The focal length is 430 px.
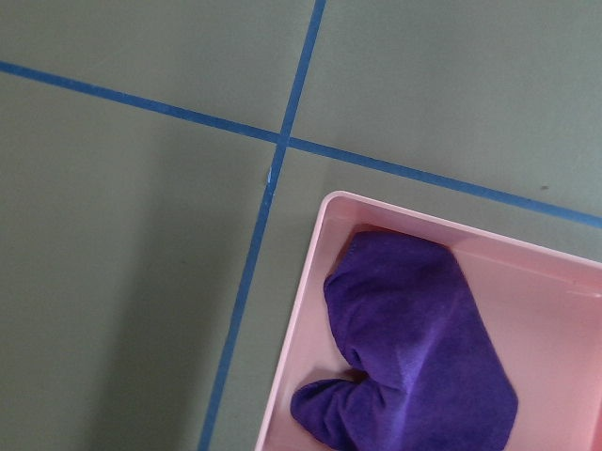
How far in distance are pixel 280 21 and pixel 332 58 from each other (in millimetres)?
62

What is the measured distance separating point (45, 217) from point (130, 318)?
12.6 centimetres

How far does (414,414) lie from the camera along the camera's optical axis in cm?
37.2

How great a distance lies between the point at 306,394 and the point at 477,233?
20.6cm

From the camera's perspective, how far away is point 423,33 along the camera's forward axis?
0.42 m

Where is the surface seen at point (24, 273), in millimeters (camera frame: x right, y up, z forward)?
(-262, -47, 410)

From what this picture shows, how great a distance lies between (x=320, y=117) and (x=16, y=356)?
364mm

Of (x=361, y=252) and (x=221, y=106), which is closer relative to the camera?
(x=361, y=252)

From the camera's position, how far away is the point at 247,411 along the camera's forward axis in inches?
15.97

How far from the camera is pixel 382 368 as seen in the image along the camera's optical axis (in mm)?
353

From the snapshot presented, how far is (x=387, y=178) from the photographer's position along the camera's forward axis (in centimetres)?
41.3

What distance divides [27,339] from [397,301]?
13.51 inches

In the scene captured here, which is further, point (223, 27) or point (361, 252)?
point (223, 27)

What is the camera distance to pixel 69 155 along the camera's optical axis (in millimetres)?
416

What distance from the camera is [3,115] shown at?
0.42 meters

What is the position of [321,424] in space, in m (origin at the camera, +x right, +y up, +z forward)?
(0.017, -0.174, 0.378)

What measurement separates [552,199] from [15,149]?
20.23 inches

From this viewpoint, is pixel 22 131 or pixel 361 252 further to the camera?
pixel 22 131

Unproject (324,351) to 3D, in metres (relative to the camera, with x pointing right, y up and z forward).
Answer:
(0.021, -0.119, 0.404)

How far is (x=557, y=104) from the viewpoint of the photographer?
16.30 inches

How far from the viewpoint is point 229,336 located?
0.41 meters
